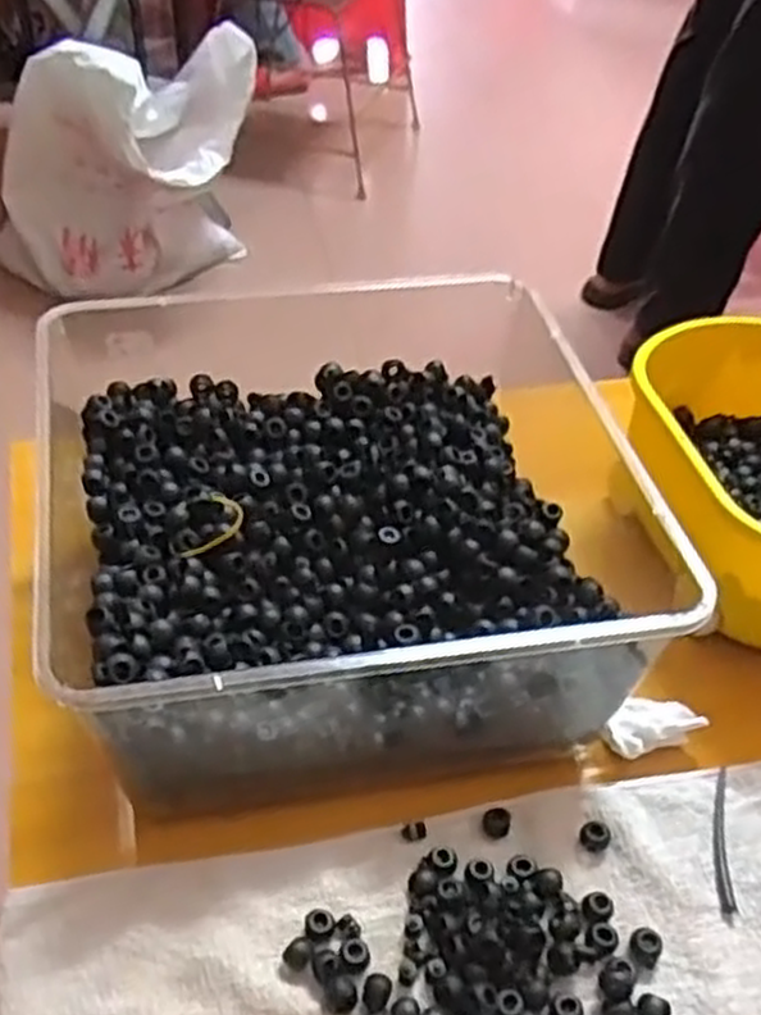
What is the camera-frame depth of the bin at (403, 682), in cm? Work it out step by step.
Opposite edges: (33, 592), (718, 592)
Real size across the view ≈ 38.8 cm
Apparent size = 718 − 33 = 685 px
Focal length ≈ 980 px
Distance = focal length × real size ÷ apparent size = 980 × 38.8 ÷ 685 = 55.5 cm
